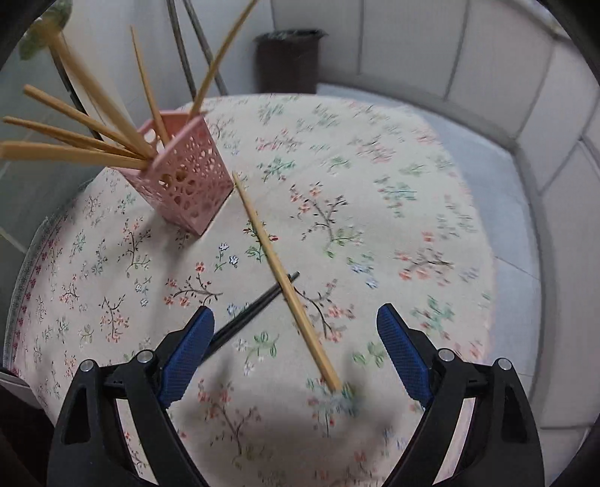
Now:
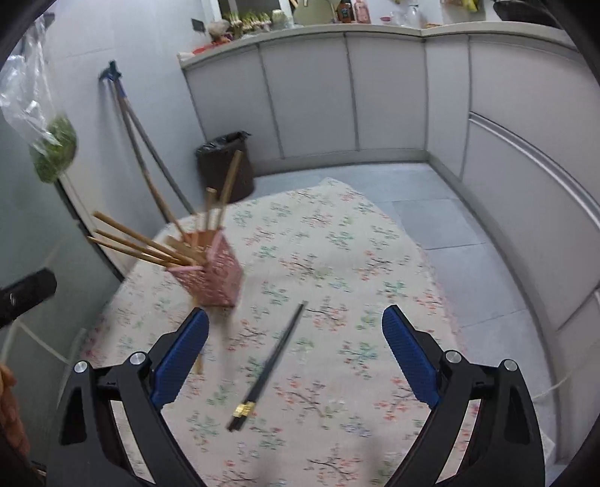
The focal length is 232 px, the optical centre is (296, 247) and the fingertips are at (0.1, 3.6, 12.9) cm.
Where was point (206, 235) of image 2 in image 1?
[178, 120]
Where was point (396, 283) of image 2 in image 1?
[444, 308]
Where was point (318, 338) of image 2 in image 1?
[287, 347]
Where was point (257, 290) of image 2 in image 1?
[237, 221]
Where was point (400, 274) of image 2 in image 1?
[456, 294]
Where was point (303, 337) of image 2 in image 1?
[265, 333]
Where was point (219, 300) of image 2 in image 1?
[178, 218]
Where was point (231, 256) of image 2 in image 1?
[217, 158]
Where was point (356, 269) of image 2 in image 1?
[398, 253]
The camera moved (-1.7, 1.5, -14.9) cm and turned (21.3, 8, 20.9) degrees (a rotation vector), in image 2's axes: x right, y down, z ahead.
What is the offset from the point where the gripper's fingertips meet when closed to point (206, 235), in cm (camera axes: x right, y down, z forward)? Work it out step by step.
Same point in image 1: (178, 120)
Lens distortion: too large to triangulate
Estimated depth: about 31.9 cm
Right of the camera: about -13.1 cm
Down from the camera: about -1.7 cm
Offset = (right, down, depth) - fingertips = (-13.1, -1.7, 31.9) - (0.1, 3.6, 12.9) = (-13.2, -5.3, 19.0) cm
Would the fingertips close on that exact spot? no
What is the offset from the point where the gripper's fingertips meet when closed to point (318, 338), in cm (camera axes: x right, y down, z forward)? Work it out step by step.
Same point in image 1: (287, 347)
Lens distortion: small
With the camera's turn undone = (287, 347) rotated by (-21.3, -8, -20.9) degrees = (313, 477)
Shift in y = 477 - 338 = 139 px
Pixels from centre = 477 - 247 = 230 px
Depth = (focal length * move down - pixels from centre * move ahead) / shift = (232 * 1.5 - 230 * (-14.9)) / 139 = (348 - (-3427)) / 139 = 3775 / 139 = 27.2 cm
Right of the camera: about 2.8 cm
Down from the camera: about 11.4 cm
Offset = (right, down, depth) - fingertips = (2.8, 11.4, 27.2) - (0.1, 3.6, 12.9) = (2.7, 7.8, 14.3) cm
Would the fingertips close on that exact spot? no
